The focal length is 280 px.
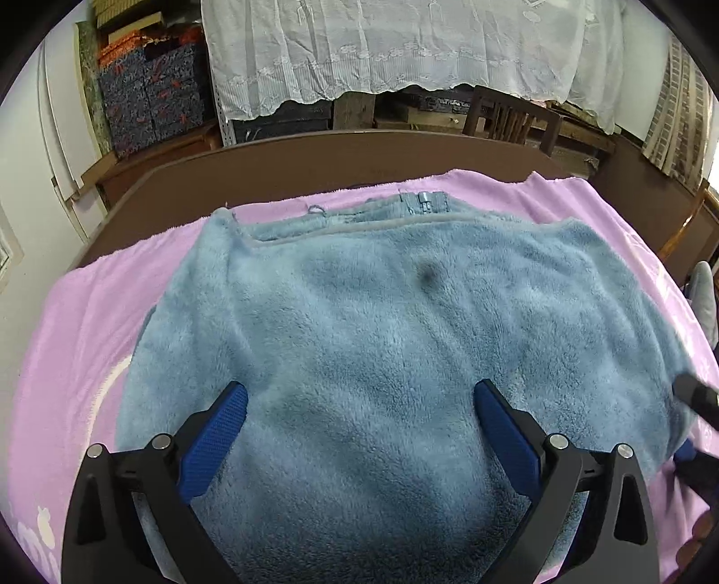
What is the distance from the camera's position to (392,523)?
0.245ft

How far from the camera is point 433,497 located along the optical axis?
7.8cm

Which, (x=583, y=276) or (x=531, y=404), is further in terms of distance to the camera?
(x=583, y=276)

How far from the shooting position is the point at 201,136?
2.516ft

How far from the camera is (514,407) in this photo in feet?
0.32

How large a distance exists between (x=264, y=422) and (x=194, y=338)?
49mm

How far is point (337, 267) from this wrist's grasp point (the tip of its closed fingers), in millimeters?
54

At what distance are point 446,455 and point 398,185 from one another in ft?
0.84

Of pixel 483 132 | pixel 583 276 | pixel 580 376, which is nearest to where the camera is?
pixel 580 376

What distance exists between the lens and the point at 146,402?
0.09 m

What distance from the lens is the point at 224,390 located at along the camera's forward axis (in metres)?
0.09

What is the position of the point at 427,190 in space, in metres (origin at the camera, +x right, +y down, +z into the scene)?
(0.070, -0.119, 0.263)

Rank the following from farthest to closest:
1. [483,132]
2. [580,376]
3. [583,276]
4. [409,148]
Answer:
[483,132]
[409,148]
[583,276]
[580,376]

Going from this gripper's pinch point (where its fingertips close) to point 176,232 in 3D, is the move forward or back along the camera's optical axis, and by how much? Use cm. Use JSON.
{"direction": "forward", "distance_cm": 9.8}

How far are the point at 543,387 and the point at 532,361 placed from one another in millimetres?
13

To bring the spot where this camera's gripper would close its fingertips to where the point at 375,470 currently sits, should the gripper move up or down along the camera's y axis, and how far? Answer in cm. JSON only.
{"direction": "down", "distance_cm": 2.3}

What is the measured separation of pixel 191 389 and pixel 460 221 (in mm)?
161

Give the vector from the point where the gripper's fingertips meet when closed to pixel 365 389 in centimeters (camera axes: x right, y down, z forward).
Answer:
(0.2, -0.3, -3.1)

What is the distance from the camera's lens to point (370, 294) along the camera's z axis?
12.4 centimetres

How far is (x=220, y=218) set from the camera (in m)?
0.14

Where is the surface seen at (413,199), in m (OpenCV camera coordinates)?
(0.034, -0.067, 0.163)

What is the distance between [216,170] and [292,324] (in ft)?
1.13

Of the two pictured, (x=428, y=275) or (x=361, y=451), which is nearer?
(x=361, y=451)

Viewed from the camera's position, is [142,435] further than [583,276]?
No

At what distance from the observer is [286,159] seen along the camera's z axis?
0.33 m

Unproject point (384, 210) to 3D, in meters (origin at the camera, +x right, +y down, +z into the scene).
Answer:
(0.015, -0.058, 0.163)

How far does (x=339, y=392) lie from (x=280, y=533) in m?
0.06
